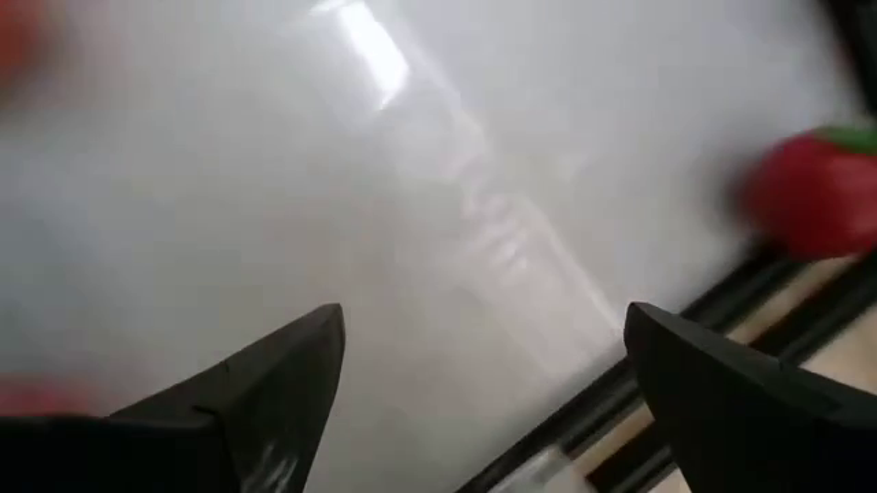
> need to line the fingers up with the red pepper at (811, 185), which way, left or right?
Right.
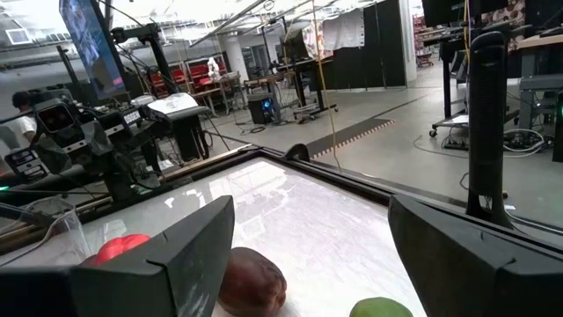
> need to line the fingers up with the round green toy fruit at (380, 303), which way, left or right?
Right.
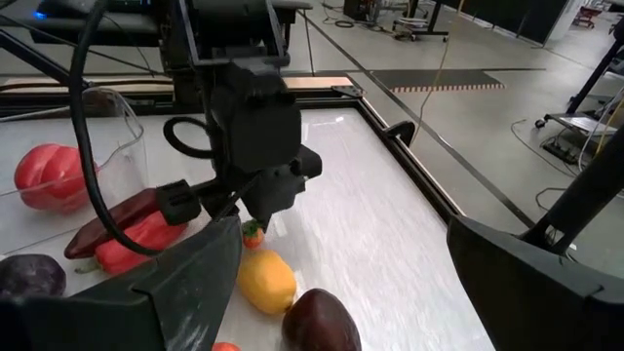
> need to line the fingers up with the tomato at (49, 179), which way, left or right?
Left.
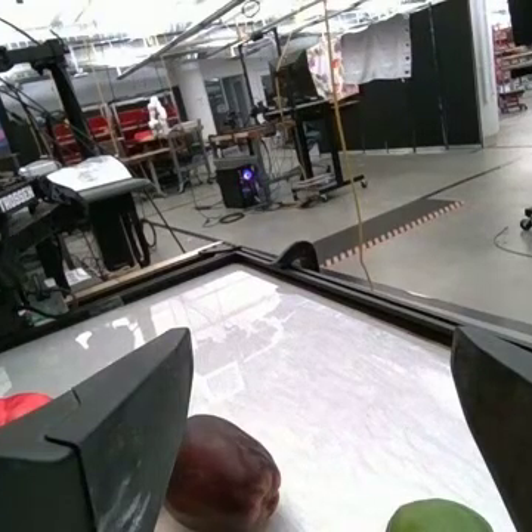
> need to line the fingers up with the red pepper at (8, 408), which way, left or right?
Left.
